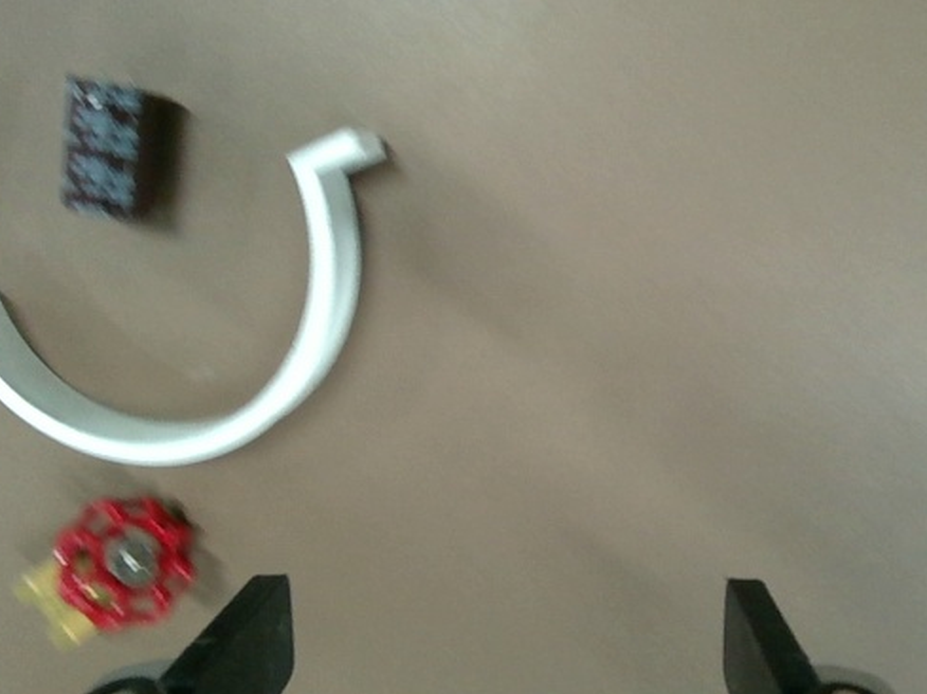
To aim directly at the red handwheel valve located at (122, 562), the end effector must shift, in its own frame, down.
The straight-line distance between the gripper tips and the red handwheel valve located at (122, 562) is 20 cm.
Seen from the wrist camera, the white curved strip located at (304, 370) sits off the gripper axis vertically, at 4 cm up.
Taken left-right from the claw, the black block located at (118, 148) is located 14 cm to the left.
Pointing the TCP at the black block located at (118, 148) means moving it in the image up.
